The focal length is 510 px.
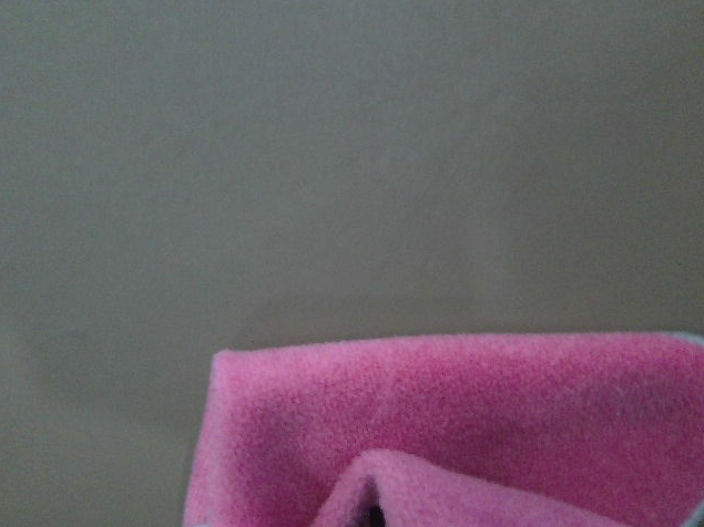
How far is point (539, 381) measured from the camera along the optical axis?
155mm

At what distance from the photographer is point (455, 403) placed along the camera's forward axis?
154 mm

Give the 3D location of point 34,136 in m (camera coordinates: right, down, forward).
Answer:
(-0.097, -0.039, 0.157)

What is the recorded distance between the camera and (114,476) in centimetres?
18.6

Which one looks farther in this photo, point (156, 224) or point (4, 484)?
point (4, 484)

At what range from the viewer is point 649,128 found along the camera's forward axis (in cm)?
15.5

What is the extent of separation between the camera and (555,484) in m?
0.159

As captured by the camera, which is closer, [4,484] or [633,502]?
[633,502]

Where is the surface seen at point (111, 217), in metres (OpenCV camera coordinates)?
(-0.076, -0.015, 0.163)

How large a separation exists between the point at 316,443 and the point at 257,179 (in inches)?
3.24

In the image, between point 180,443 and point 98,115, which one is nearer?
point 98,115

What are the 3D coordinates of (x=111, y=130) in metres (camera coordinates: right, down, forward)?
(-0.073, -0.041, 0.156)

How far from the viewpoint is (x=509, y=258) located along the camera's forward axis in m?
0.165

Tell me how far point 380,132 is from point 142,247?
0.084 meters

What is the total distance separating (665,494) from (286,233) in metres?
0.143

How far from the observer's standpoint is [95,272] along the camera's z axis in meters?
0.167

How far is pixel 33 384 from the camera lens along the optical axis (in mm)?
177

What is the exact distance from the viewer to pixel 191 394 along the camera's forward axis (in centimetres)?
17.7

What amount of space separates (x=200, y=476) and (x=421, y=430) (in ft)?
0.258

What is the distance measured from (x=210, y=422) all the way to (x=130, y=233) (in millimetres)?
65

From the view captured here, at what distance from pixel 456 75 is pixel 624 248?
7.7cm
